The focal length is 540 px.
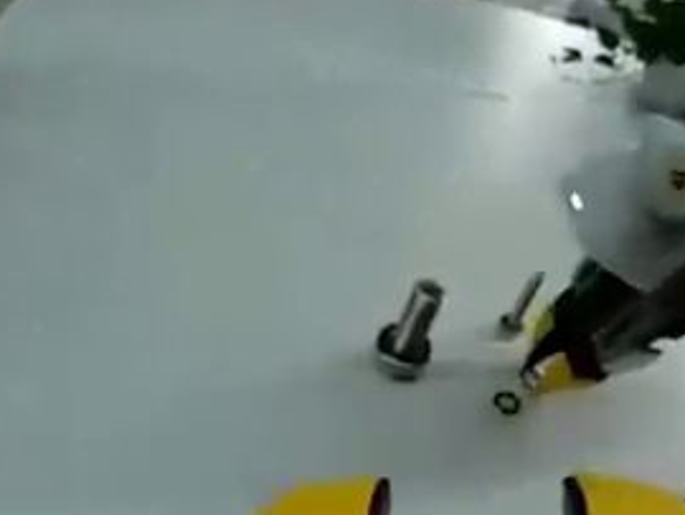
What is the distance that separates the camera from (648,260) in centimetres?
21.9

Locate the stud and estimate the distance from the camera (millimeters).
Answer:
(412, 325), 314 millimeters

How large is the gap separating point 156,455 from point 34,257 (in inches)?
6.85

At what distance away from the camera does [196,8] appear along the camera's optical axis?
2.418ft

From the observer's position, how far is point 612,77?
100.5 cm

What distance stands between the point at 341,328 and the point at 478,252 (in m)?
0.158

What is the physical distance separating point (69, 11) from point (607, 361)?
79.1 cm

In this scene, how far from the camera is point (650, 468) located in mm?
308

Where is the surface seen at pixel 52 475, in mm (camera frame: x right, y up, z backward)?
(-162, -113, -241)

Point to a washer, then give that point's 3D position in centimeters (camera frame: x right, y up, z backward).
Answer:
[506, 399], at (10.6, -9.6, -33.7)

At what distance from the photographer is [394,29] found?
849mm

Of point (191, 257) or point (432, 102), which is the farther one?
point (432, 102)

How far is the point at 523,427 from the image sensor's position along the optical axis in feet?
1.062

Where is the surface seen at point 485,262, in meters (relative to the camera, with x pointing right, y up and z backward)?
(0.120, -0.004, -0.440)

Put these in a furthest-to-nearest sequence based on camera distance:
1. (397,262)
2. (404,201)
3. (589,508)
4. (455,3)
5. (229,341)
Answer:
(455,3)
(404,201)
(397,262)
(229,341)
(589,508)

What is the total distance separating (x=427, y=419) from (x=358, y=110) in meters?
0.387

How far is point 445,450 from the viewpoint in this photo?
30.3 centimetres

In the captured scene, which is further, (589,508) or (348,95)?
(348,95)

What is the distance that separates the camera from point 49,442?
254 mm
